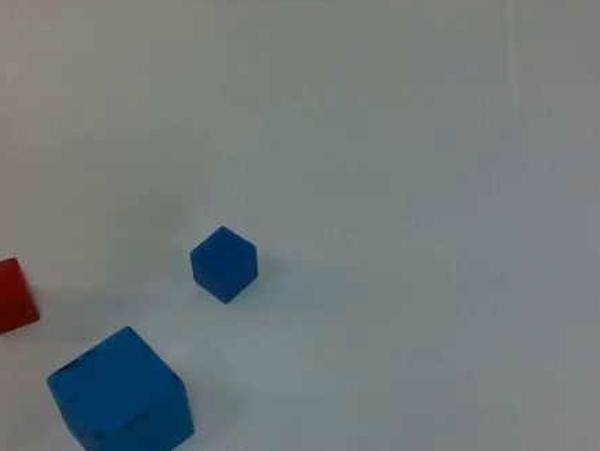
i need the depth for the red block at x=4, y=296
1) 34.2 in
2) 18.5 in
3) 63.3 in

2

Out of the point at x=56, y=226 and the large blue block at x=121, y=405, which is closer in?
1) the point at x=56, y=226
2) the large blue block at x=121, y=405

2

Say the depth of the table at x=460, y=136.
1) 16.2 in
2) 23.8 in

2

Quick one: depth of the point at x=295, y=332?
1) 19.0 in
2) 34.6 in
3) 63.2 in

1

